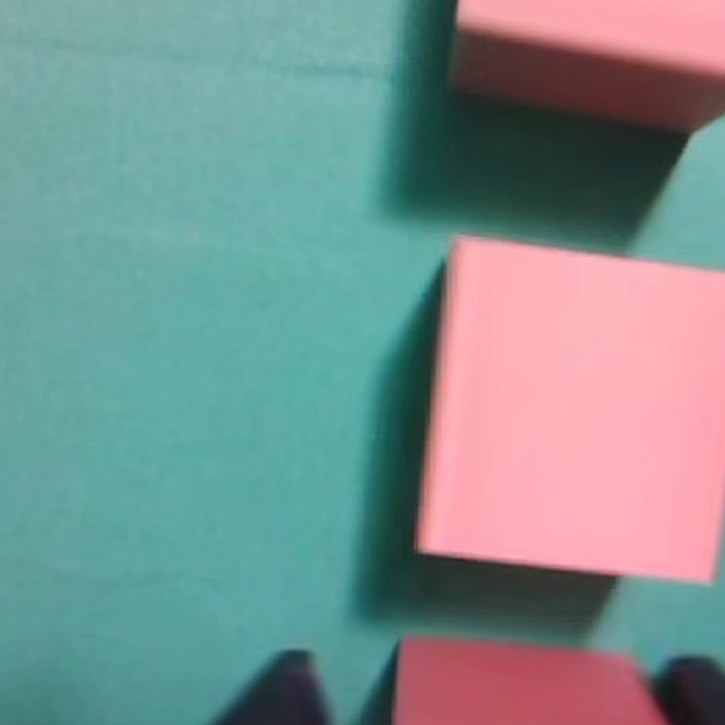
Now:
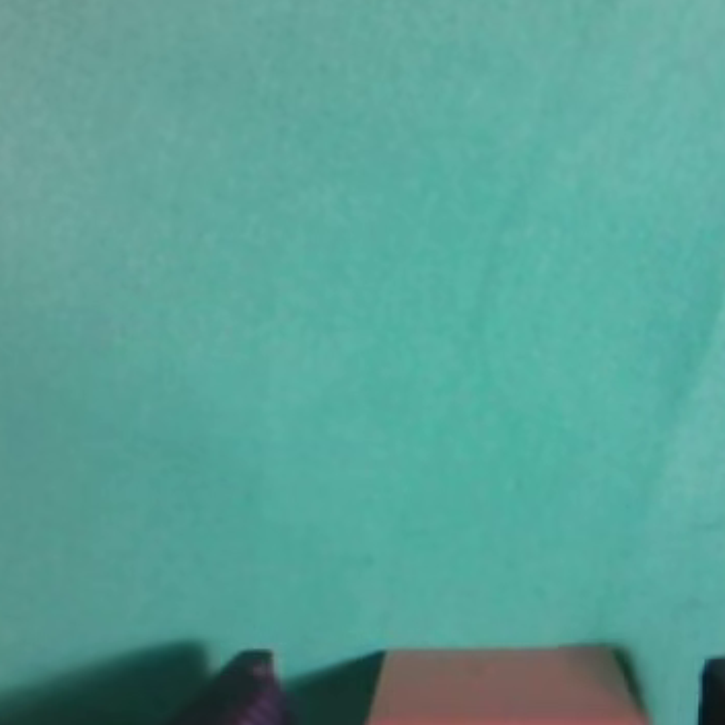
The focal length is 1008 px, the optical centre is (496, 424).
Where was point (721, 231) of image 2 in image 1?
out of view
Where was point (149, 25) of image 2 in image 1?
out of view
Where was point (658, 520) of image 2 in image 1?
out of view
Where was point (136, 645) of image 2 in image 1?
out of view
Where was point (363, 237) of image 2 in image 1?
out of view
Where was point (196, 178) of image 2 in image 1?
out of view
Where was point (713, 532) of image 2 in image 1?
out of view
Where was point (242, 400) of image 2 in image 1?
out of view
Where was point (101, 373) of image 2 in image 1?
out of view
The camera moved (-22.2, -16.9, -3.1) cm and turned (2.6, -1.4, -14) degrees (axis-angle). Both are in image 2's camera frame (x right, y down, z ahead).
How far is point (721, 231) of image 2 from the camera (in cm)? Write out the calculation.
Same point in image 1: out of view, so can't triangulate
Depth by eye ≈ 13.5 cm
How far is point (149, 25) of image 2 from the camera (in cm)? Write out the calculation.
Same point in image 1: out of view, so can't triangulate
Depth by eye ≈ 13.5 cm
